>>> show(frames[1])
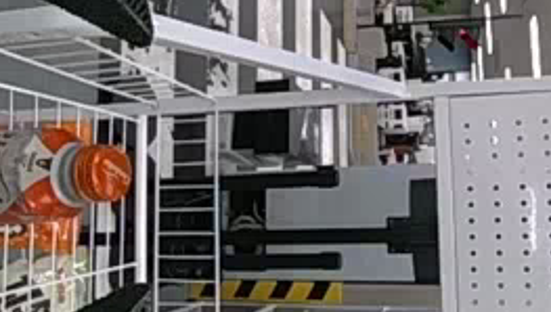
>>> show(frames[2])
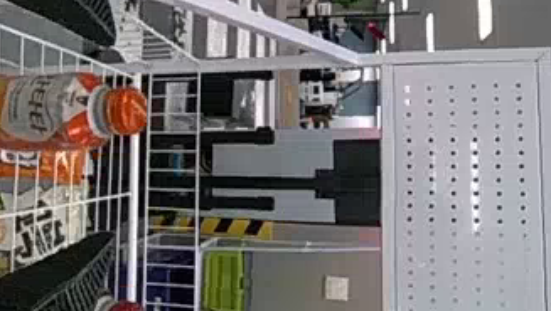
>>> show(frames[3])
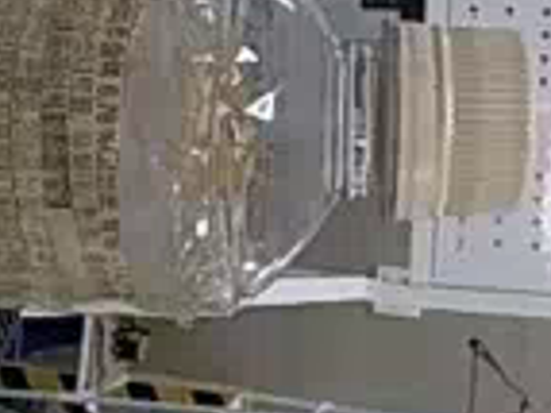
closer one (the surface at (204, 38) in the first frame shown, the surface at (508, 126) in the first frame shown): The surface at (204, 38) in the first frame shown.
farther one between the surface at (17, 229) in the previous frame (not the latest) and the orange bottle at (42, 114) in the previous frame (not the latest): The surface at (17, 229) in the previous frame (not the latest).
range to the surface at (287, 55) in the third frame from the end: 36.9 cm.
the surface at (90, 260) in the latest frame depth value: 11.5 cm.
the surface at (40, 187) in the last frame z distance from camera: 11.0 cm.
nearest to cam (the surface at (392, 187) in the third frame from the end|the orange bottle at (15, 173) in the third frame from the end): The orange bottle at (15, 173) in the third frame from the end.
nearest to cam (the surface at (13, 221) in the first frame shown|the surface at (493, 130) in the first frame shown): The surface at (13, 221) in the first frame shown.
